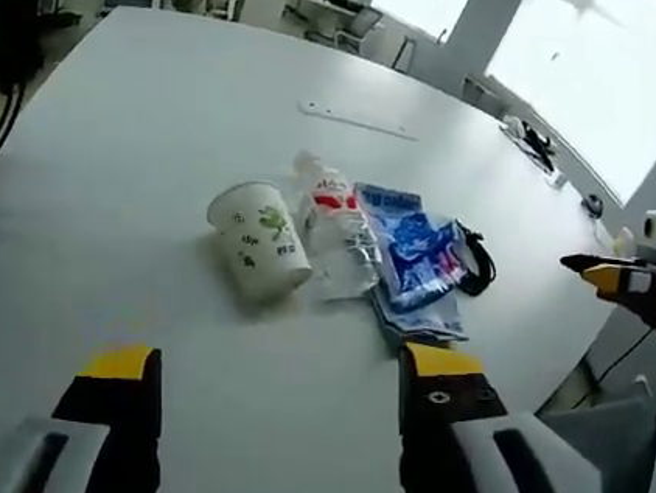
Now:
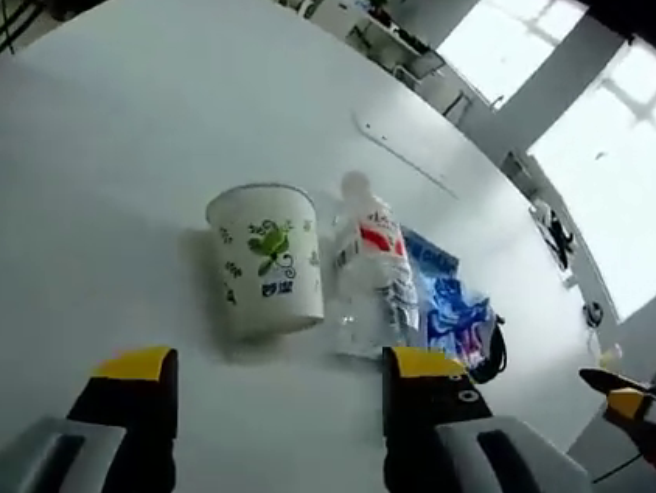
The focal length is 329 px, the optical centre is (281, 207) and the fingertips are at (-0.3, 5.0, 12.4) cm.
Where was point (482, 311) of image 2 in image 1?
[449, 233]
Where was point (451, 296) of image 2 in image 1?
[419, 228]
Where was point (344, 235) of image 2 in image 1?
[304, 206]
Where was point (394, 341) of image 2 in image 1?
[369, 278]
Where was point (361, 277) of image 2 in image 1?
[328, 235]
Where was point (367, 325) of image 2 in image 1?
[343, 271]
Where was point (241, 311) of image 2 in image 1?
[251, 284]
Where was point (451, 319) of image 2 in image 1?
[419, 246]
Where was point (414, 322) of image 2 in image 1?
[380, 257]
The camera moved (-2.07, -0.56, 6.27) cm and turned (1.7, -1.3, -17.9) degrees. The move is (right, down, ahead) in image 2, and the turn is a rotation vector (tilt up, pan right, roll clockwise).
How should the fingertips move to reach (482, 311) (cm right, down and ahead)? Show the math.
Same point in image 1: (449, 233)
Lens distortion: too large to triangulate
Estimated depth ~ 27.9 cm
Right of the camera ~ 20.7 cm
Down from the camera ~ 10.7 cm
From the fingertips = (right, down, depth) - fingertips = (20.7, 10.7, 27.9) - (-0.3, 5.0, 12.4) = (21.0, 5.7, 15.5) cm
Is that point where the fingertips would close? no
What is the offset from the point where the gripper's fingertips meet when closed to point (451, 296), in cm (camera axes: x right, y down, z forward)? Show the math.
Same point in image 1: (419, 228)
Lens distortion: too large to triangulate
Estimated depth ~ 30.8 cm
Right of the camera ~ 18.2 cm
Down from the camera ~ 9.5 cm
From the fingertips = (right, down, depth) - fingertips = (18.2, 9.5, 30.8) - (-0.3, 5.0, 12.4) = (18.5, 4.5, 18.4) cm
Is that point where the fingertips would close? no
